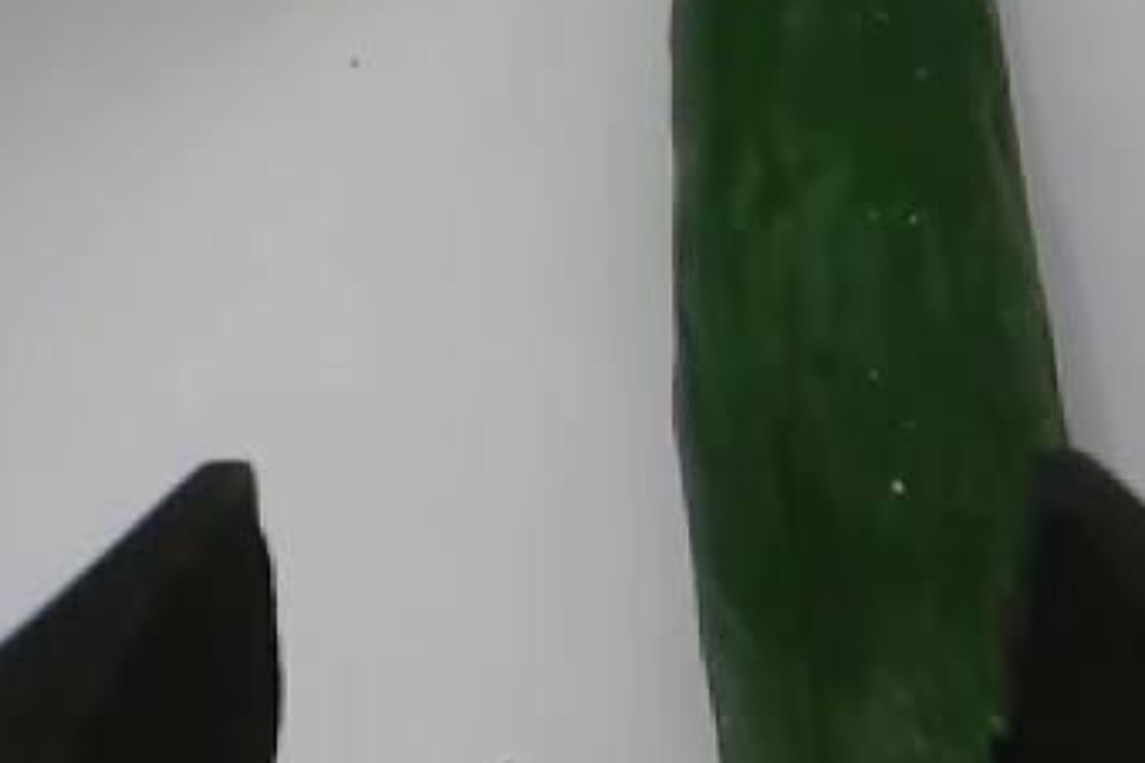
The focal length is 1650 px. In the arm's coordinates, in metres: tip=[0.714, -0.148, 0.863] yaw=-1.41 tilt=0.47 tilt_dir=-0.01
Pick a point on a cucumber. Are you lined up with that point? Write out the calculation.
Cucumber: pixel (866, 383)
Where the gripper would land: (567, 451)
Gap right in the image ≈ 0.026 m
Gap up in the image ≈ 0.011 m
Image right, in the arm's axes = (cos(yaw), sin(yaw)) = (cos(-1.41), sin(-1.41)) = (0.160, -0.987)
Image up, in the arm's axes = (-sin(yaw), cos(yaw)) = (0.987, 0.160)
Move = gap right × image right + gap up × image up = 0.026 × (0.160, -0.987) + 0.011 × (0.987, 0.160) = (0.015, -0.024) m
New position = tip + move = (0.714, -0.148) + (0.015, -0.024) = (0.729, -0.172) m
Distance to move = √(0.015² + (-0.024)²) = 0.028 m
Lined up (within 0.02 m)? 0.028 ≥ 0.02, so no
